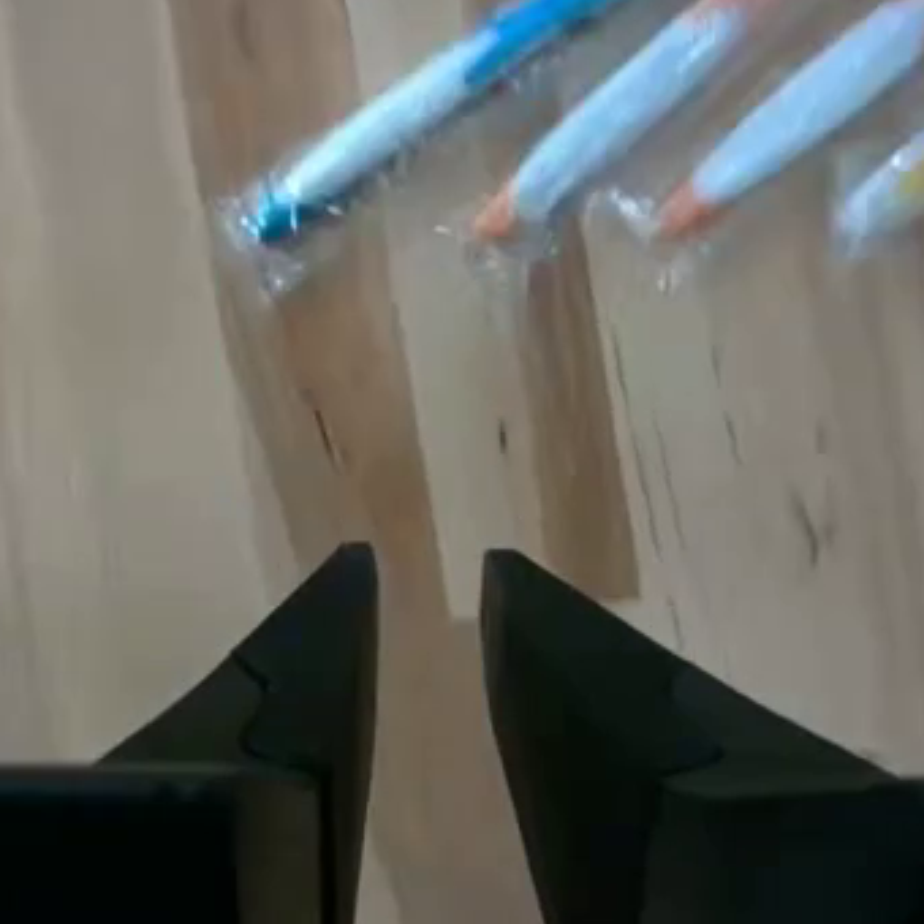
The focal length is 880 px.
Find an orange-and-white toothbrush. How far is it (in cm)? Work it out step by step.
Position in the image: (909, 25)
Edge pixels: (819, 57), (861, 111)
Span in the image = √((861 − 819)² + (111 − 57)²) = 68 px
Actual span ≈ 1.4 cm
Distance = focal length × actual span ÷ span in the image = 880 × 1.4 ÷ 68 = 18.1 cm
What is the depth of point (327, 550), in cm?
21.2
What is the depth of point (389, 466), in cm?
20.8
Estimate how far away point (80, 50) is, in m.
0.220
